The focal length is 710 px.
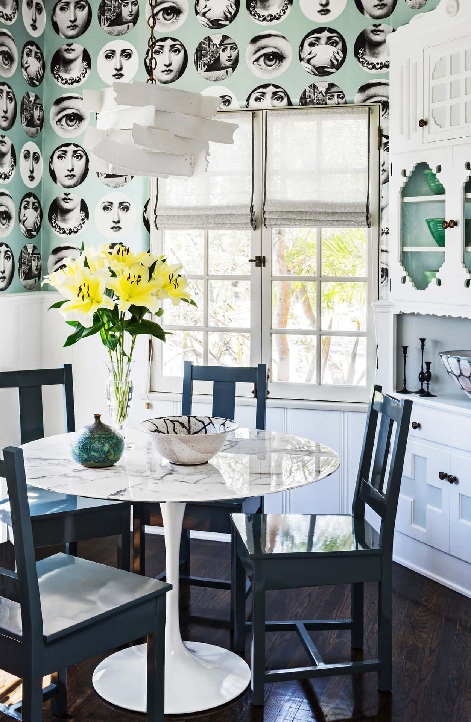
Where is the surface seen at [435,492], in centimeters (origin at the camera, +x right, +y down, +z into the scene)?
(88, 58, 312)

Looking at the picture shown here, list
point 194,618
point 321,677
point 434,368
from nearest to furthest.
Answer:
point 321,677
point 194,618
point 434,368

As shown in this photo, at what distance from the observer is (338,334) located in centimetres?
353

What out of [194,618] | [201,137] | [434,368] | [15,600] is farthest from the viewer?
[434,368]

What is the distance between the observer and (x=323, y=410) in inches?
137

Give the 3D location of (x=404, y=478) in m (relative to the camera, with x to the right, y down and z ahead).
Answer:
(0.78, 0.54, 3.27)

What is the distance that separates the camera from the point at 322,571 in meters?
2.14

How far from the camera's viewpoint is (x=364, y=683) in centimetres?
233

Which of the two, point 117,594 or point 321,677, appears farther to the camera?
point 321,677

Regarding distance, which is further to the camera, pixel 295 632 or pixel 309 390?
pixel 309 390

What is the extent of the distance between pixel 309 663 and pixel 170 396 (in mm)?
1616

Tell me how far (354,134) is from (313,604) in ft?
7.08

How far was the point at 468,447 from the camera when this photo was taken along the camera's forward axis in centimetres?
294

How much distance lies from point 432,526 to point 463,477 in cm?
31

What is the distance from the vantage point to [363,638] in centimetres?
257

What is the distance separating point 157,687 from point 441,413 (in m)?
1.74

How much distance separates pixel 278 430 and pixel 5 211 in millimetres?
1745

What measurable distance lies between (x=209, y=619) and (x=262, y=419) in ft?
2.70

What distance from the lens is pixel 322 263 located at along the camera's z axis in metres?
3.52

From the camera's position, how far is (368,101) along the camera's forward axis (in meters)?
3.37

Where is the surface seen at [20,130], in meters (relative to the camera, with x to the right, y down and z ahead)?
(-1.10, -1.18, 3.62)

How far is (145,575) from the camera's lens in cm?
313
